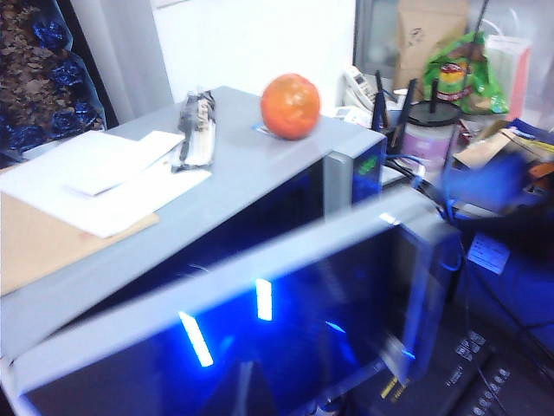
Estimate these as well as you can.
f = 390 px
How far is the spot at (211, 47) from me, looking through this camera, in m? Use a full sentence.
The estimated depth of the spot at (211, 47) from the camera is 0.779m.
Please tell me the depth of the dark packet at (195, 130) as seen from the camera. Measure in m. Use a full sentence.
The distance between the lens and the dark packet at (195, 130) is 0.515m.
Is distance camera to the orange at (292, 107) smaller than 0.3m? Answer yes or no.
No.
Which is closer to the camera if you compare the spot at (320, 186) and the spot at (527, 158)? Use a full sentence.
Between the spot at (527, 158) and the spot at (320, 186), the nearer to the camera turns out to be the spot at (527, 158).
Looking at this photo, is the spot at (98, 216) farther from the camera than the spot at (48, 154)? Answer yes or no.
No.
